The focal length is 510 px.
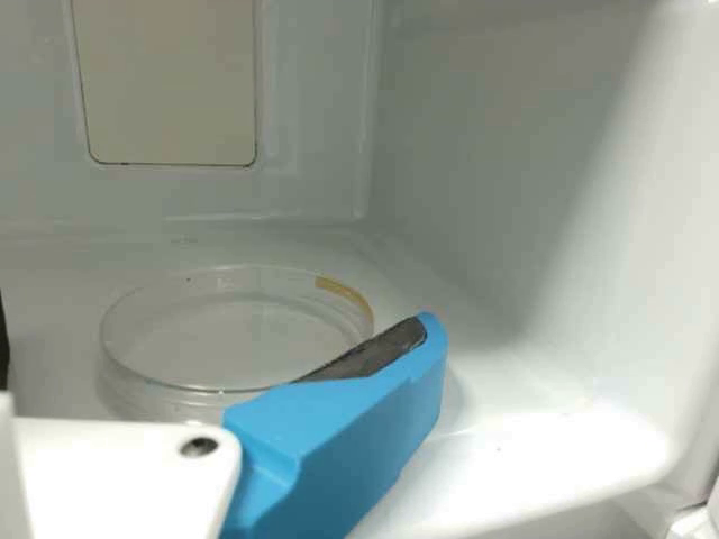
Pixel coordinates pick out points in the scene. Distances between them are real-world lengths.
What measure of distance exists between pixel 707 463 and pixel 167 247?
0.288m

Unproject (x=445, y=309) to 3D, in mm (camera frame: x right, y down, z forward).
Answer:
(43, 20, 249)

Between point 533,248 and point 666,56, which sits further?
point 533,248

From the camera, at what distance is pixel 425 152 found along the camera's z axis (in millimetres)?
296

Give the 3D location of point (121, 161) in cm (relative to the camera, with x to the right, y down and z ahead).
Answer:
(-15.1, -6.8, 32.3)

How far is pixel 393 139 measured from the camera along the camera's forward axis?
333 millimetres

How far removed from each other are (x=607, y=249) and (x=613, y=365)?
0.128 ft

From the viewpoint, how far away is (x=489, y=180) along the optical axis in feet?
0.780

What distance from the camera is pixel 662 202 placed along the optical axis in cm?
15.2

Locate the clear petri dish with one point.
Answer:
(225, 336)

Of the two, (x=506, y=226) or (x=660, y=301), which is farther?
(x=506, y=226)

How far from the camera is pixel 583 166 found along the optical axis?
0.595ft

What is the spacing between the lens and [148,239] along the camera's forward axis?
328 millimetres

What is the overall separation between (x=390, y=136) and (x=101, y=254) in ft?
0.635

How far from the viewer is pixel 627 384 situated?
0.548 ft

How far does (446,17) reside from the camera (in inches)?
10.41

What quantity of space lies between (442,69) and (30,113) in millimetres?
241

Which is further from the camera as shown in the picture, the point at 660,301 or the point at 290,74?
the point at 290,74
